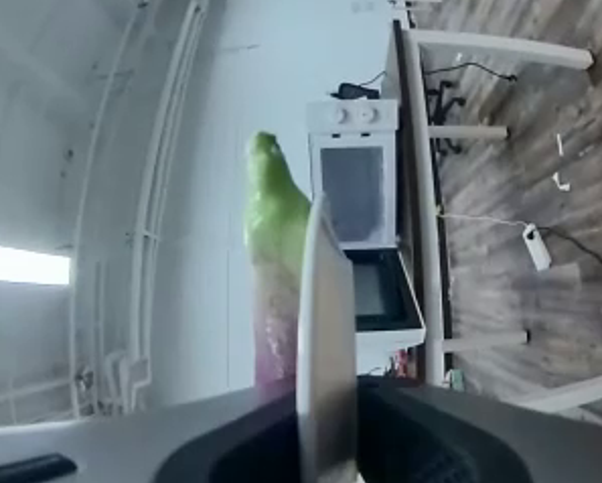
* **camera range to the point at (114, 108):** 2.92 metres.
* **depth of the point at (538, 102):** 1.06 metres.
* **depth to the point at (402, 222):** 0.81 metres.
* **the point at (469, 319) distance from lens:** 2.11 metres.
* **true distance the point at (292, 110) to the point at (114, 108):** 1.93 metres.
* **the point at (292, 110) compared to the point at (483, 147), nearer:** The point at (483, 147).
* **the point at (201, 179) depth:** 3.20 metres.
